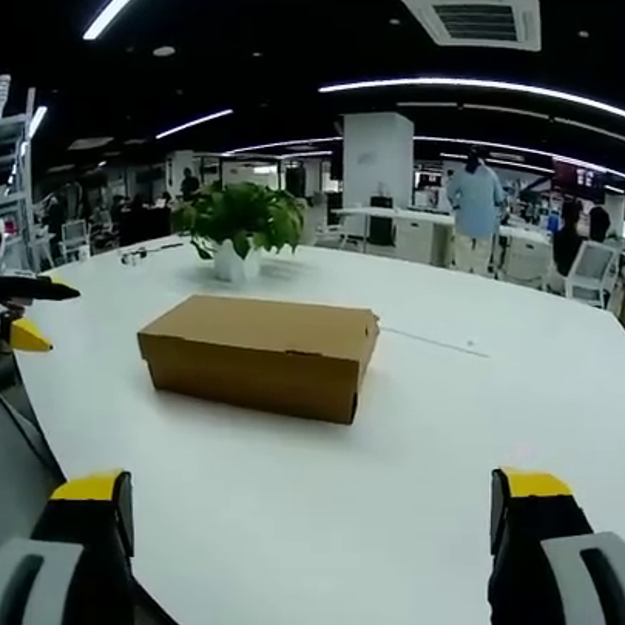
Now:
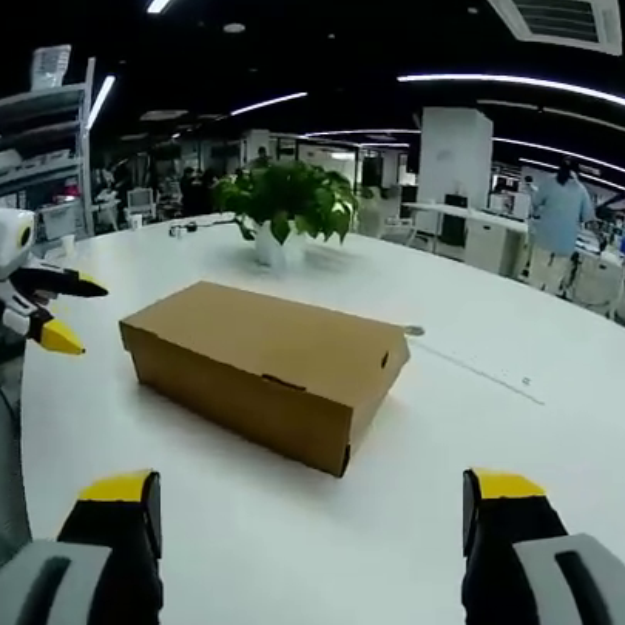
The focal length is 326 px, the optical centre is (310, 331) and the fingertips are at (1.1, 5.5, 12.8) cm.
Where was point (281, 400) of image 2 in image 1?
[296, 370]
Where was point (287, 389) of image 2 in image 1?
[305, 358]
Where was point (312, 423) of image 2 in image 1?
[324, 383]
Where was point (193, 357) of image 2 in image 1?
[218, 349]
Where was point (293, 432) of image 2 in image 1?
[306, 395]
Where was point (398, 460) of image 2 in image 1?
[387, 408]
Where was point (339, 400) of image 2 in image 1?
[348, 357]
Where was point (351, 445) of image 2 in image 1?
[357, 395]
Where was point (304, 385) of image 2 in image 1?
[319, 351]
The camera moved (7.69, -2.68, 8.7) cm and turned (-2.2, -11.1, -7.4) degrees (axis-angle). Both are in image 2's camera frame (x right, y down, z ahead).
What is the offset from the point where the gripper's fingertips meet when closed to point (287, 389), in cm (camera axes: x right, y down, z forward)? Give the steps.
In image 1: (305, 358)
Lens distortion: small
Without the rotation = (305, 358) rotated by (2.2, 11.1, 7.4) degrees = (366, 349)
Disparity in x = 366 - 287 = 79 px
Pixels from centre = 366 - 310 = 56 px
Depth = (focal length * move right - pixels from centre * move ahead) / disparity = (326 * 7.69 - 56 * 8.7) / 79 = (2506.94 - 487.2) / 79 = 2019.74 / 79 = 25.6 cm
Right of the camera = (x - centre x) * depth / focal length = (287 - 310) * 25.6 / 326 = -1.8 cm
Down from the camera = (y - centre y) * depth / focal length = (389 - 331) * 25.6 / 326 = 4.6 cm
Offset = (right, down, depth) - fingertips = (-1.8, 4.6, 25.6) - (1.1, 5.5, 12.8) = (-2.9, -0.9, 12.8) cm
Is that point where the fingertips would close? no
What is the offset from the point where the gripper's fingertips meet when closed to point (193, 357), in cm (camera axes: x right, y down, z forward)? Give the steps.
In image 1: (218, 349)
Lens distortion: small
Without the rotation = (218, 349) rotated by (2.2, 11.1, 7.4) degrees = (283, 328)
Disparity in x = 283 - 193 = 90 px
Pixels from centre = 283 - 310 = -27 px
Depth = (focal length * move right - pixels from centre * move ahead) / disparity = (326 * 7.69 - (-27) * 8.7) / 90 = (2506.94 - (-234.9)) / 90 = 2741.84 / 90 = 30.5 cm
Right of the camera: about -11.4 cm
Down from the camera: about 2.5 cm
Offset = (right, down, depth) - fingertips = (-11.4, 2.5, 30.5) - (1.1, 5.5, 12.8) = (-12.5, -3.0, 17.7) cm
Is that point where the fingertips would close? no
